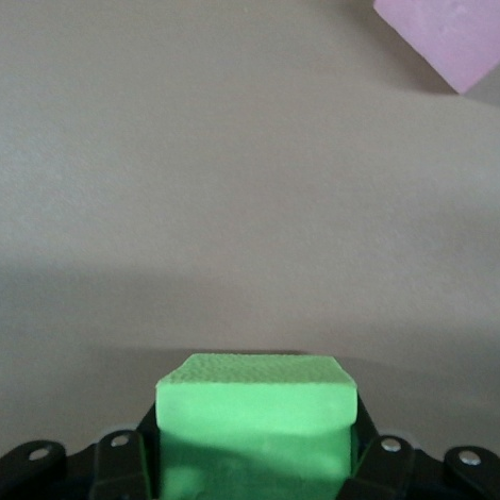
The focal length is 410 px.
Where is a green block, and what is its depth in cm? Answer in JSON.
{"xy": [255, 426], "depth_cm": 11.9}
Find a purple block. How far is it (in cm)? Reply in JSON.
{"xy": [463, 37], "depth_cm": 18.1}
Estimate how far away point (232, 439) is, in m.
0.118
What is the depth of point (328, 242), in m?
0.202
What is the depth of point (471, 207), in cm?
20.9
